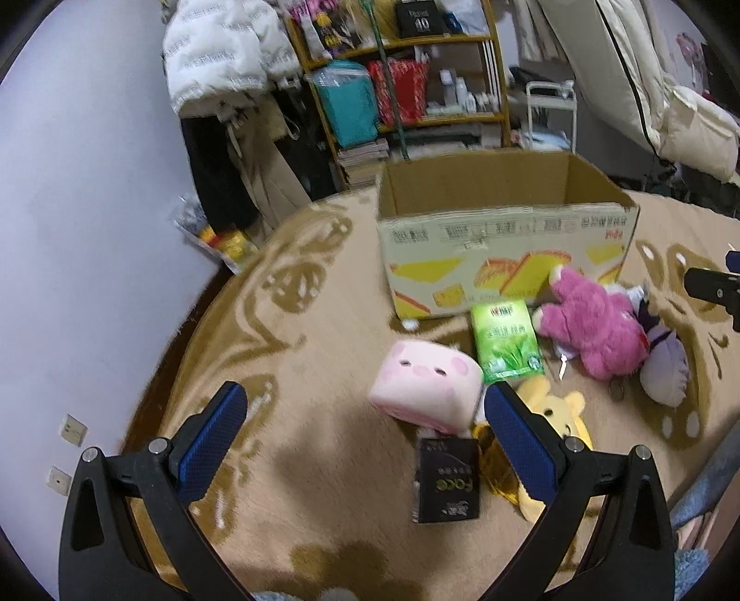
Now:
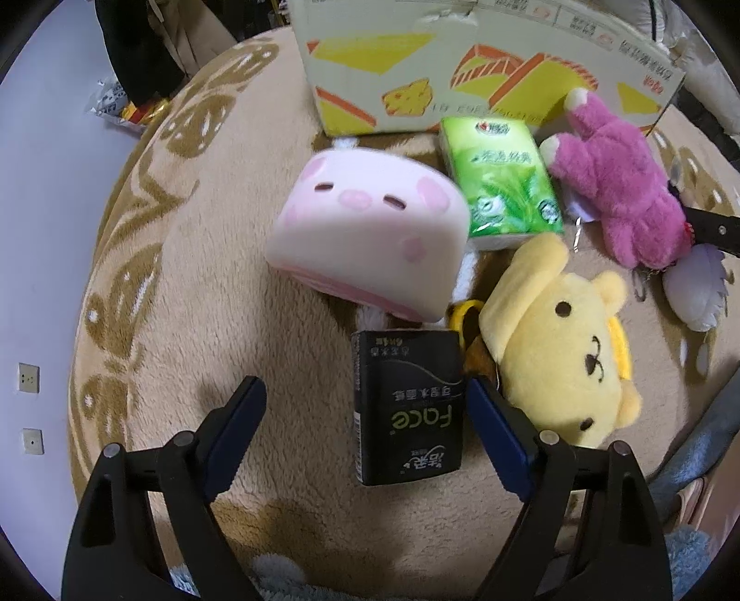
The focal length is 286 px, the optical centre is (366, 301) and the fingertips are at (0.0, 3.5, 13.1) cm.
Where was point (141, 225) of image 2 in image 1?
[252, 356]
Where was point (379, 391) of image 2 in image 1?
[429, 468]
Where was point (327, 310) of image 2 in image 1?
[399, 429]
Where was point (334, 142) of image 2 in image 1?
[403, 323]
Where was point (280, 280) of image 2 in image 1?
[370, 410]
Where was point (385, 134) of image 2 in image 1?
[436, 318]
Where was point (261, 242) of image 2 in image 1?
[358, 386]
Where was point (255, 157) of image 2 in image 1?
[348, 326]
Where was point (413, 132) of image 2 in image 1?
[453, 315]
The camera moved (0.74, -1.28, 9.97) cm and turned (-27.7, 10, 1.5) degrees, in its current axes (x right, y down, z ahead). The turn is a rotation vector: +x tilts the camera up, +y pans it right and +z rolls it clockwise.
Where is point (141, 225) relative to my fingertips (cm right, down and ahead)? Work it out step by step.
In image 1: (252, 356)
Lens distortion: too large to triangulate
Depth by eye ~ 18.2 cm
Right of the camera ~ -19.3 cm
Down from the camera ~ -6.5 cm
From the fingertips = (right, down, depth) - fingertips = (-19.3, -6.5, 18.2) - (0.0, 3.5, 13.1) = (-19.3, -10.0, 5.1) cm
Between the fingers? no
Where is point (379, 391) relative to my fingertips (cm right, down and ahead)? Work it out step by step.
In image 1: (429, 468)
Lens distortion: too large to triangulate
Depth by eye ~ 10.3 cm
Right of the camera ~ 0.5 cm
Down from the camera ~ 3.4 cm
From the fingertips = (right, down, depth) - fingertips = (0.5, 3.4, 10.3) - (0.0, 3.5, 13.1) = (0.5, -0.1, -2.8) cm
Between the fingers? maybe
